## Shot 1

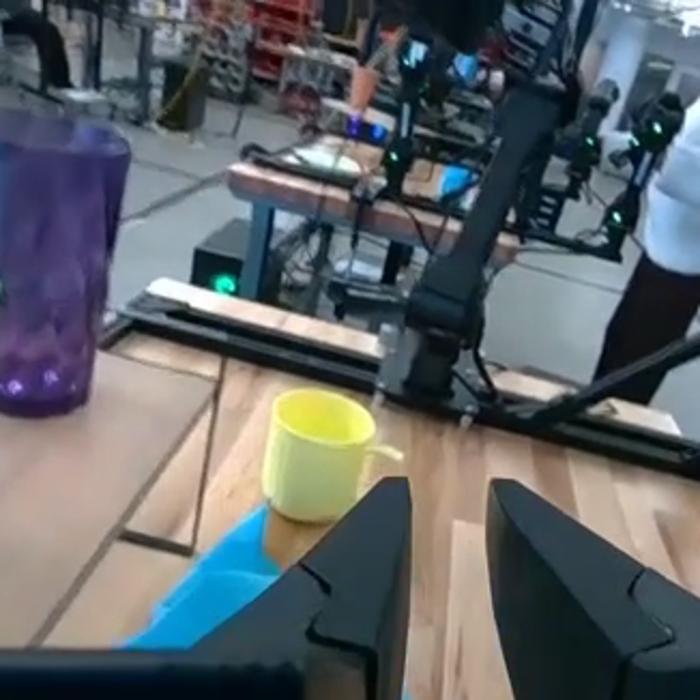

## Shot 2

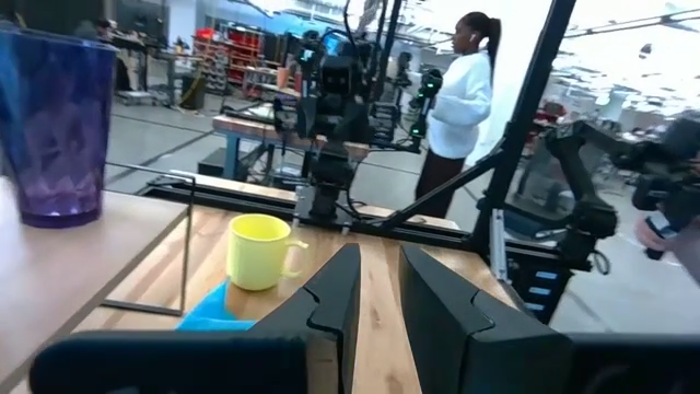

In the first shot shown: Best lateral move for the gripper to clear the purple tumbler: right.
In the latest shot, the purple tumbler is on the left.
